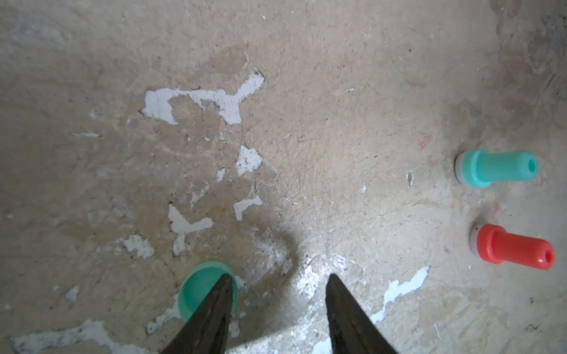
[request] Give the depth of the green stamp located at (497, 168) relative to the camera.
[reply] 129 millimetres
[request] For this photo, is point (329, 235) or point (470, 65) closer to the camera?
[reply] point (329, 235)
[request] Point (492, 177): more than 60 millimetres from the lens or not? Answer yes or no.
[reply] yes
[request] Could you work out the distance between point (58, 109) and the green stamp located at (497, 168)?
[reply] 242 millimetres
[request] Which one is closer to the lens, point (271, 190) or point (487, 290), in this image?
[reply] point (271, 190)
